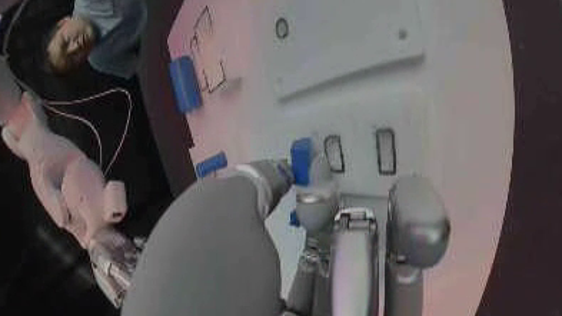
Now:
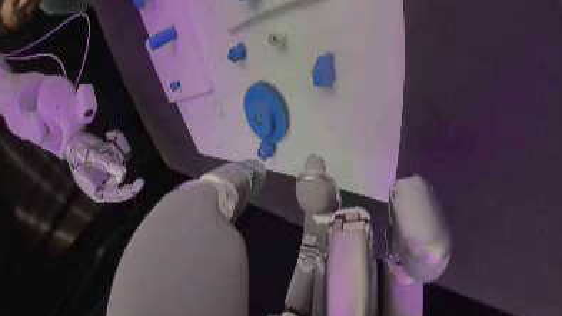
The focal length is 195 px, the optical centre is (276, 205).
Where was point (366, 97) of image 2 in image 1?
[439, 299]
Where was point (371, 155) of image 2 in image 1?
out of view
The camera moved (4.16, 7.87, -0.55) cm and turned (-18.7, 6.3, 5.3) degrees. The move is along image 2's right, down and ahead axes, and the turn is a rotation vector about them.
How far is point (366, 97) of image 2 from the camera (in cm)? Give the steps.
Match in image 1: (439, 299)
Lens distortion: too large to triangulate
Depth ≈ 14.4 cm
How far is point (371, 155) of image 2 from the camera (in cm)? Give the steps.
Match in image 1: out of view, so can't triangulate
Depth ≈ 17.4 cm
